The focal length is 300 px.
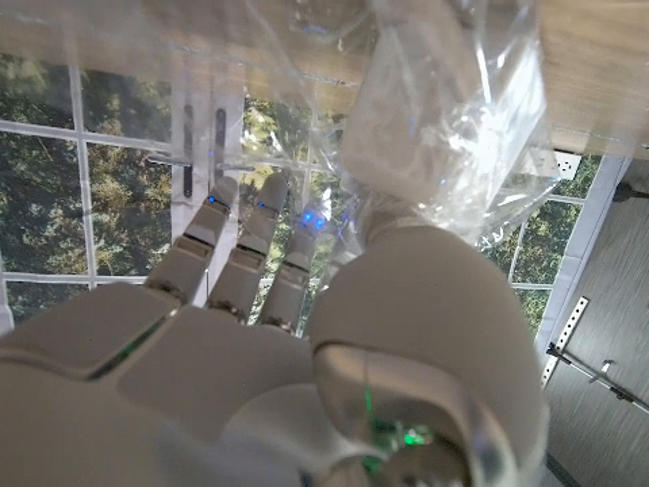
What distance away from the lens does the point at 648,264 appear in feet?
4.595

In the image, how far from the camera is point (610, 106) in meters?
0.190

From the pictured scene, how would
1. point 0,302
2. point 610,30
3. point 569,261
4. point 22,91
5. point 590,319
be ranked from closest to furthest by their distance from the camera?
1. point 610,30
2. point 22,91
3. point 0,302
4. point 569,261
5. point 590,319

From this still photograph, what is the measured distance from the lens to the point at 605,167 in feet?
2.300

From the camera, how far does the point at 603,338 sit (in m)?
1.541

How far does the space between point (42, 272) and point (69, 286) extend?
0.039 metres

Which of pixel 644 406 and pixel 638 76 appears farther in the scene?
pixel 644 406

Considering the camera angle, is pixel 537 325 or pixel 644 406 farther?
pixel 644 406

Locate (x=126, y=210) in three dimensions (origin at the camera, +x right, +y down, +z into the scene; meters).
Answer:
(-0.303, -0.046, 0.452)

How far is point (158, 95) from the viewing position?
16.74 inches

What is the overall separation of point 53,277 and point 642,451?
2257mm

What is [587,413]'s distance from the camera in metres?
1.592

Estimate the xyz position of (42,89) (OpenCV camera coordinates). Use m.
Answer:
(-0.369, -0.185, 0.390)

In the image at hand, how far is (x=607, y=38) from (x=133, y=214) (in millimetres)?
524

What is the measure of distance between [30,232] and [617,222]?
2.136 m

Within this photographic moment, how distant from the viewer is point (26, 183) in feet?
1.349

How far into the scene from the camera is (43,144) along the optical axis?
1.329 ft

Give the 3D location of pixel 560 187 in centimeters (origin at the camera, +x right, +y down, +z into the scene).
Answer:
(52.6, -11.5, 69.1)

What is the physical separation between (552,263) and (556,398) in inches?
58.18

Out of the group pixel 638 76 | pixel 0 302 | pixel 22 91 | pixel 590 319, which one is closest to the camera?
pixel 638 76

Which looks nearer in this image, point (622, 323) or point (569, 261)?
point (569, 261)

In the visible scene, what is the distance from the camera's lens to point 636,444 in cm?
141.1

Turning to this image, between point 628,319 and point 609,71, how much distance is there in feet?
6.286
